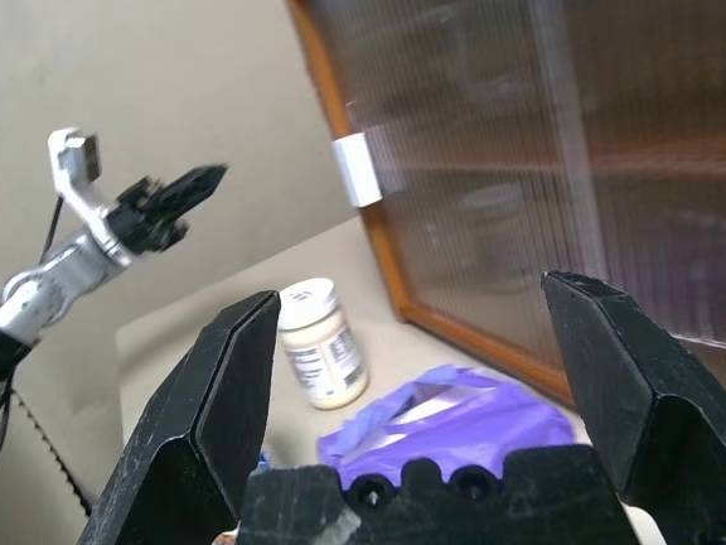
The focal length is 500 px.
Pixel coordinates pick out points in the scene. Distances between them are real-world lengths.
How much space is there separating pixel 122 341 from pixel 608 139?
61.6 centimetres

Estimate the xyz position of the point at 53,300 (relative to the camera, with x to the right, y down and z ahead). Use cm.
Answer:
(-27.9, 2.6, 43.8)

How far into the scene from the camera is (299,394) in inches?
16.88

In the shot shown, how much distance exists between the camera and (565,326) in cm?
10.0

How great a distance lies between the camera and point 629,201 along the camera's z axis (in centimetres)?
21.4

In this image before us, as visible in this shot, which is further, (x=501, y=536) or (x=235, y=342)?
(x=235, y=342)

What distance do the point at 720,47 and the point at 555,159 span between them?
8.1cm

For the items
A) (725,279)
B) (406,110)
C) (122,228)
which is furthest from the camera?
(122,228)

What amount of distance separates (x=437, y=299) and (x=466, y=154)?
13.6 cm

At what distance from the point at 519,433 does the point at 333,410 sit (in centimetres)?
18.9

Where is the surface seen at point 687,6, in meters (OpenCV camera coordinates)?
(0.110, -0.090, 0.168)

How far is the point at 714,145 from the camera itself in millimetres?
177

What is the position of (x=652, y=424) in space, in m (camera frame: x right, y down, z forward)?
(0.039, 0.021, 0.069)

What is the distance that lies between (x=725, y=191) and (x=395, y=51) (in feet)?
0.693

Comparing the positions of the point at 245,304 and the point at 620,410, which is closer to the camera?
the point at 620,410

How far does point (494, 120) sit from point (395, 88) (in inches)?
3.77

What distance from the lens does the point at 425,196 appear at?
353 mm

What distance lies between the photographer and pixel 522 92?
0.791 feet

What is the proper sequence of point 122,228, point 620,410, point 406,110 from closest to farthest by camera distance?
point 620,410 → point 406,110 → point 122,228

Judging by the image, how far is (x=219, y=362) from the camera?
77 mm

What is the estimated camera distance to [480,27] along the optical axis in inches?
9.77

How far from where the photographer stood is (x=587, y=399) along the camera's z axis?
88mm

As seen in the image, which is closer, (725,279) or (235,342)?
(235,342)
